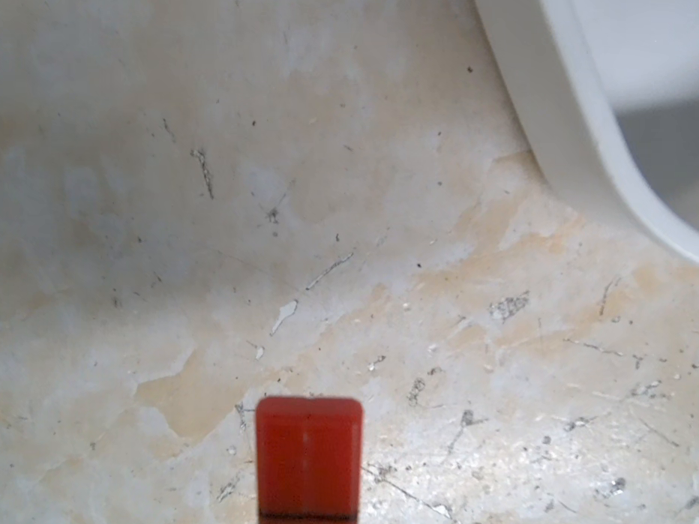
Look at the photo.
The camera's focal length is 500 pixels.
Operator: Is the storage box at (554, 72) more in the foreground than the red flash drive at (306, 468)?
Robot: no
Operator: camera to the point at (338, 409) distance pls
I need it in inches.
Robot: 3.0 inches.
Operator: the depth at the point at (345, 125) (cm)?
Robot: Looks like 17.9 centimetres.
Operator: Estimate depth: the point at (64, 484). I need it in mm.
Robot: I'd say 185 millimetres.
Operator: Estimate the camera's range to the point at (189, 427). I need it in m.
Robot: 0.184 metres from the camera.
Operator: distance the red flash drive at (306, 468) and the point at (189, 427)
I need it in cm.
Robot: I get 12.6 centimetres.
